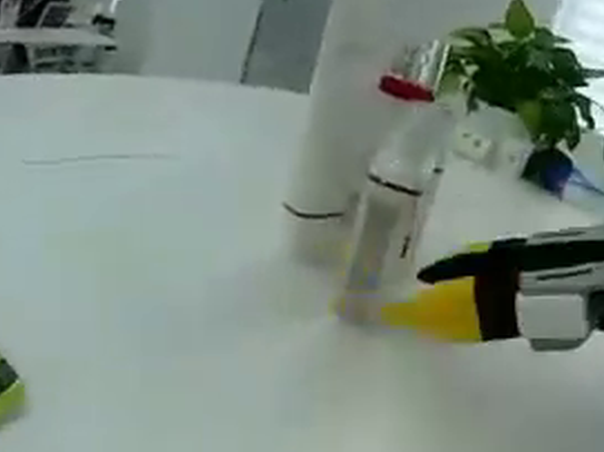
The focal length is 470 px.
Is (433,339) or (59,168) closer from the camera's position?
(433,339)

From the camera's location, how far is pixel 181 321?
228 millimetres

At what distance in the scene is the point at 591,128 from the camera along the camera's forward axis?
83.0 cm

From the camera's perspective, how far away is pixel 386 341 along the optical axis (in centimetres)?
25.0

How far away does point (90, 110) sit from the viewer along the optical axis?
0.606 metres

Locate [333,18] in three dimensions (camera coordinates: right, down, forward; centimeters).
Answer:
(1.5, -12.4, 26.3)

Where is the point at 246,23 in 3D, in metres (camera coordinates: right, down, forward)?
(-0.382, -1.294, 2.806)

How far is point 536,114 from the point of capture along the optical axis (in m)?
0.816

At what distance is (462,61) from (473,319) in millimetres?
913

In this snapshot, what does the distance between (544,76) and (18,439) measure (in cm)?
97.5

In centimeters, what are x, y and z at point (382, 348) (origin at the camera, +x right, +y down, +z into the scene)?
(4.2, 6.5, 24.4)

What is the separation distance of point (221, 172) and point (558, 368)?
343 mm

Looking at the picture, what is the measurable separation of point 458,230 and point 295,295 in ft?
0.820

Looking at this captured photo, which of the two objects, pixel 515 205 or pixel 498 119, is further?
pixel 498 119

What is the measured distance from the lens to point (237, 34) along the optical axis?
2.811 meters

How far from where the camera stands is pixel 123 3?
2717 mm

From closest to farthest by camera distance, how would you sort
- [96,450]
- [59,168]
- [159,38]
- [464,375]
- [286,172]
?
[96,450]
[464,375]
[59,168]
[286,172]
[159,38]

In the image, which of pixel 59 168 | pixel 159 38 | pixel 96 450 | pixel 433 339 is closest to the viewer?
pixel 96 450

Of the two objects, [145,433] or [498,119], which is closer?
[145,433]

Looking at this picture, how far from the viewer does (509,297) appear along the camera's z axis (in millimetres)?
199

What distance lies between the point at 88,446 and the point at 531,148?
931mm

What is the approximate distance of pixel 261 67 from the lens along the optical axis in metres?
3.582

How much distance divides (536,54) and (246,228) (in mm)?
747
